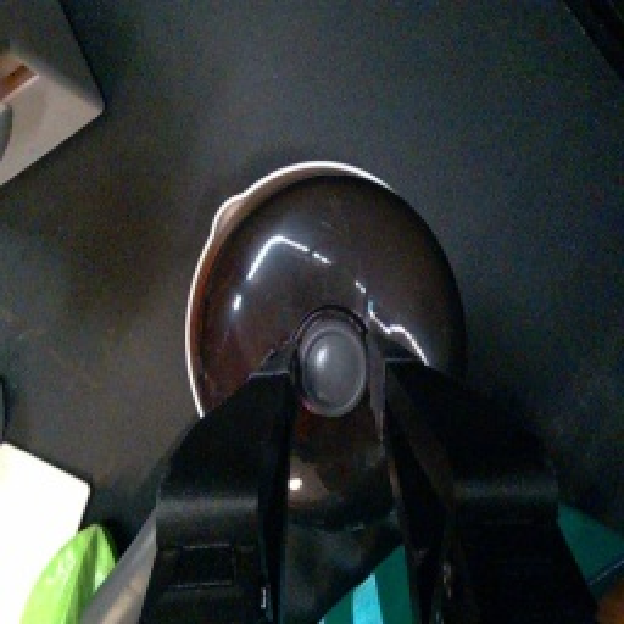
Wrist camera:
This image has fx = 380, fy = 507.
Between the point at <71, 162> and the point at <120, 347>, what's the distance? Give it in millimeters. Approx. 67 mm.
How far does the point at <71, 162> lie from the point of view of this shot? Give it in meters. Approx. 0.172 m.
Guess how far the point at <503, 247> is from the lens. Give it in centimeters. Approx. 19.5 cm.
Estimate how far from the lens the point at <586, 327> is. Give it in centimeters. Approx. 20.5 cm.
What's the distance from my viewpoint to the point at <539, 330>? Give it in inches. Approx. 8.0 in.
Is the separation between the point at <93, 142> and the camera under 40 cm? Yes.
